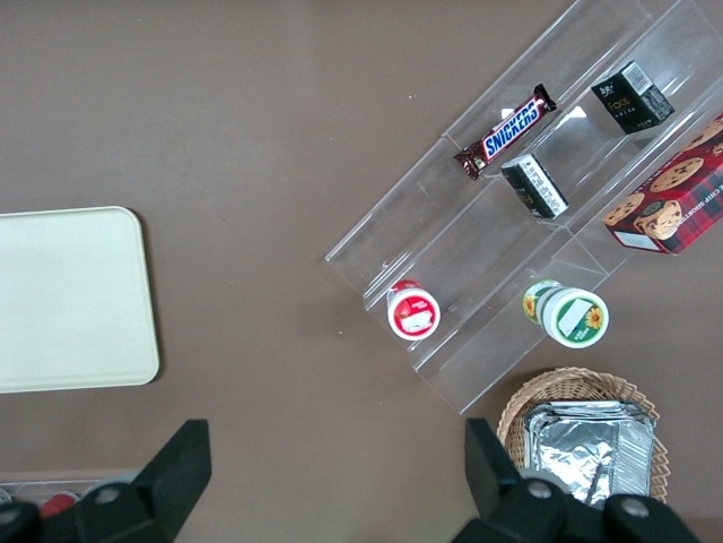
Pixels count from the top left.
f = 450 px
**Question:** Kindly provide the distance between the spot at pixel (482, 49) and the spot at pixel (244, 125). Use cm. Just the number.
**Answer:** 32.6

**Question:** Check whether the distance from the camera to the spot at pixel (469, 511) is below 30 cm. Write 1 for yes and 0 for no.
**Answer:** 0

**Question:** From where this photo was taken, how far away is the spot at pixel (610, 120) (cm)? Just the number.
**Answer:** 57.1

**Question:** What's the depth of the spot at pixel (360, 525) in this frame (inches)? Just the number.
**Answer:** 26.8

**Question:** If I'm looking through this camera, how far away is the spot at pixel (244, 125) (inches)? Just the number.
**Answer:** 23.6

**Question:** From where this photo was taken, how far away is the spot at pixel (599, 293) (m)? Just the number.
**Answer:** 0.630

